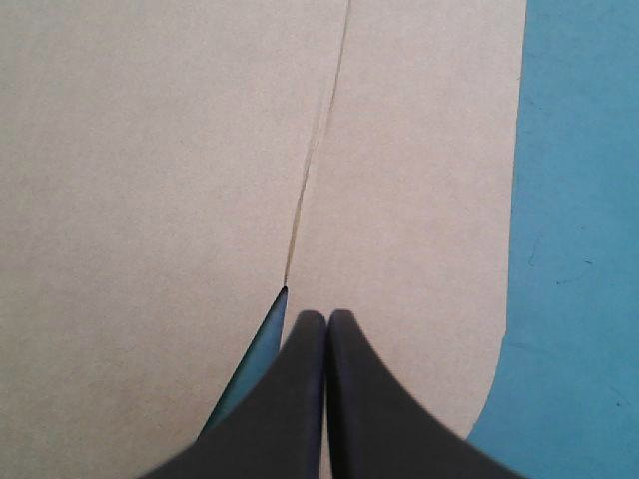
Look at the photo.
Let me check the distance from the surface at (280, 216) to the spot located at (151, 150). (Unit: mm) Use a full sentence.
The distance of the surface at (280, 216) from the spot located at (151, 150) is about 71 millimetres.
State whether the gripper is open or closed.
It looks closed.
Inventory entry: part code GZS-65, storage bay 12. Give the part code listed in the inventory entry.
The part code listed is GZS-65.
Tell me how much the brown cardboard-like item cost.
I can't tell what it cost from the photo.
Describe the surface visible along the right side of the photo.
It is a plain blue surface with a few faint marks.
